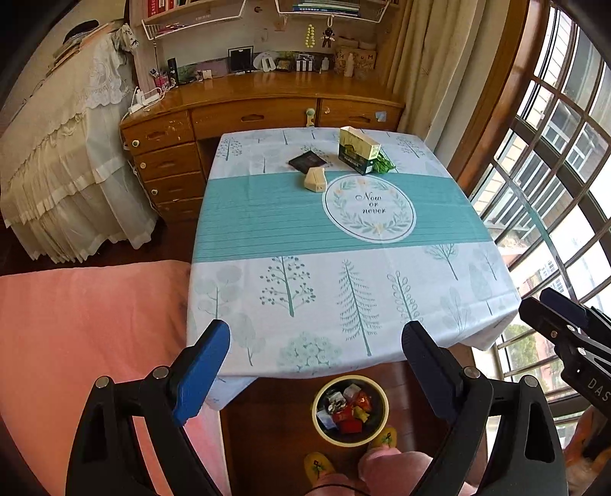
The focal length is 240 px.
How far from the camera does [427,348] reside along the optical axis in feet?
0.290

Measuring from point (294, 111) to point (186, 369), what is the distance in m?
0.921

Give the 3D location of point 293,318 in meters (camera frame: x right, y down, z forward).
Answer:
(-0.032, 0.086, 0.345)

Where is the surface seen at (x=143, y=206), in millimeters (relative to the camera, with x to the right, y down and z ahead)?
(-962, -303, 1040)

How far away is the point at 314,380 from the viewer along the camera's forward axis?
871mm

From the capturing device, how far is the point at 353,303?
36.5 centimetres

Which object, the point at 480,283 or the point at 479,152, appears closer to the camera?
the point at 480,283

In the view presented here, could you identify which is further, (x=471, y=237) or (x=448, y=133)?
(x=448, y=133)

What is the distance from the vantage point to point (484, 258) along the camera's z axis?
1.431ft

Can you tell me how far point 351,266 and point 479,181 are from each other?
739 mm

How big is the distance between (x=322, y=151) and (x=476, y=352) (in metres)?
0.845

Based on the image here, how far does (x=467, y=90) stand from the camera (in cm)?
53.8

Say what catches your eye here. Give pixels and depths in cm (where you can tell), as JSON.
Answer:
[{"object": "pink bed", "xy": [88, 336]}, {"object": "wooden desk", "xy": [264, 111], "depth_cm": 74.6}, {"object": "yellow-rimmed bin", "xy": [350, 410], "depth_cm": 70.2}, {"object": "tablecloth", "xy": [344, 248], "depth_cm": 42.0}, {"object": "dark packet", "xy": [307, 160], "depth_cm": 54.8}, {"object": "small cream box", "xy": [315, 178], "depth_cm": 48.2}]

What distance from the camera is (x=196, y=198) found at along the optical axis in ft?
3.536

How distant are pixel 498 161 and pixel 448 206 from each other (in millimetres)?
415

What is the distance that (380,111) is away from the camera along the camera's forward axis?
2.537 feet

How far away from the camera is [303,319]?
13.60 inches

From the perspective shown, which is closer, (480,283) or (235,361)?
(235,361)
